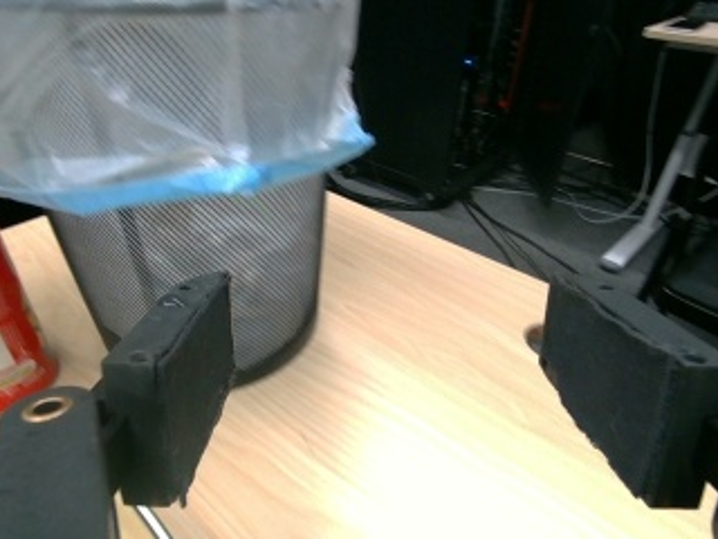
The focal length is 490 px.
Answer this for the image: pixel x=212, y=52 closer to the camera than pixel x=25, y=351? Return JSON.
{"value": true}
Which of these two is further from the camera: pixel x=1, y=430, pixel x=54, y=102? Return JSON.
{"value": "pixel x=54, y=102"}
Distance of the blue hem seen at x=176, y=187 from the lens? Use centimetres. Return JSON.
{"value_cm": 24}
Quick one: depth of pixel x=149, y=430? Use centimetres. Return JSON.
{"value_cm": 7}
